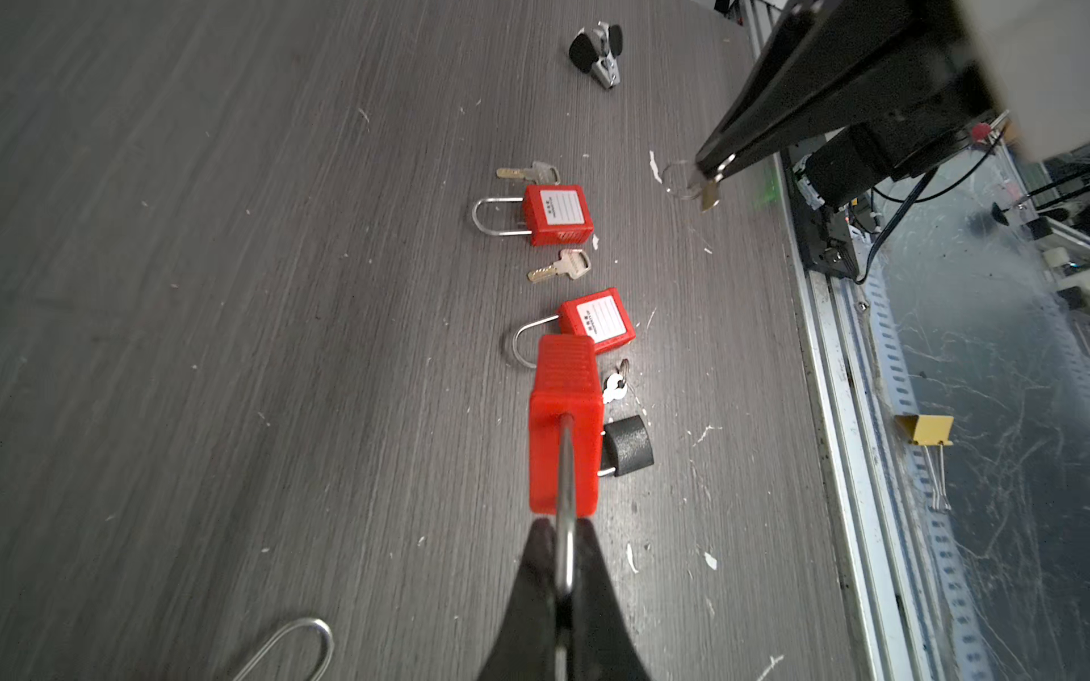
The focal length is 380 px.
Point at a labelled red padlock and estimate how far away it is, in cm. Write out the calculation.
Position in the image: (554, 204)
Edges: (530, 185), (533, 245)
Size in pixels = √((533 - 530)² + (245 - 185)²) = 60 px
Actual size ≈ 4.2 cm
Depth = focal length · actual size / size in pixels = 380 · 4.2 / 60 = 26.6 cm
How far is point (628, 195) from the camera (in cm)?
34.0
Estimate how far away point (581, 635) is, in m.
0.060
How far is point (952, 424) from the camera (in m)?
0.382
